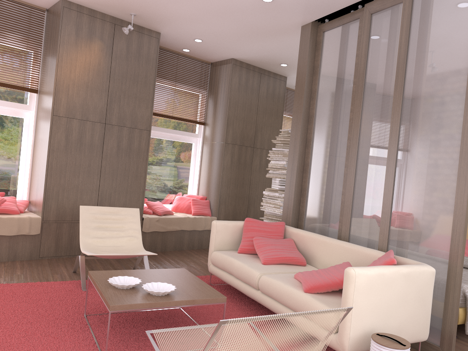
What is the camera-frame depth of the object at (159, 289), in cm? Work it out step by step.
Edges: (142, 287), (175, 287)
True size across the line of sight ≈ 24.5 cm
Size in pixels = 175 - 142 = 33 px
Focal length ≈ 410 px
Distance from the camera = focal length * true size / size in pixels = 410 * 24.5 / 33 = 304.4 cm
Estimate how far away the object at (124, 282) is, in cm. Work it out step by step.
Edges: (108, 281), (141, 281)
True size across the line of sight ≈ 24.8 cm
Size in pixels = 141 - 108 = 33 px
Distance from the camera = focal length * true size / size in pixels = 410 * 24.8 / 33 = 308.1 cm
